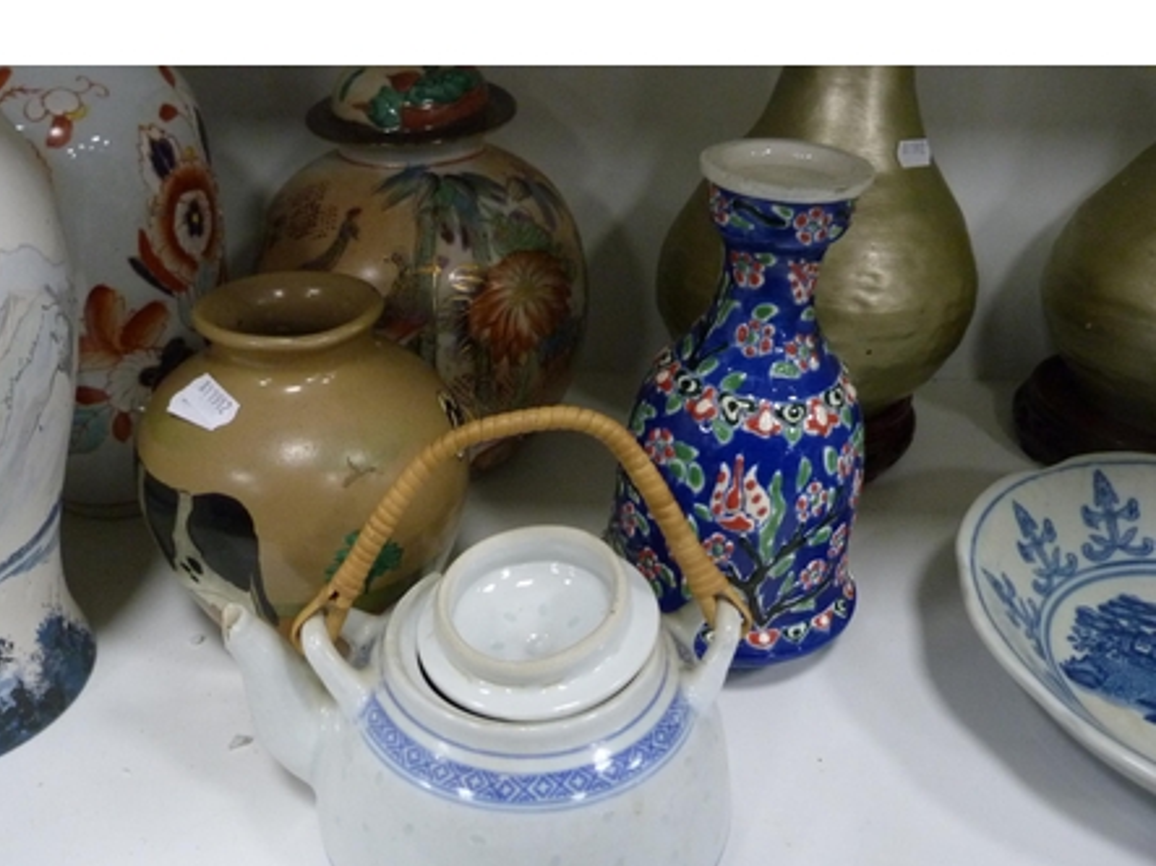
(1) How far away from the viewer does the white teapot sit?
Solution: 630 mm
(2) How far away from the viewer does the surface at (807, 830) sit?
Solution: 721 mm
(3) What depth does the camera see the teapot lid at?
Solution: 678 mm
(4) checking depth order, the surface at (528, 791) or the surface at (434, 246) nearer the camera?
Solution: The surface at (528, 791)
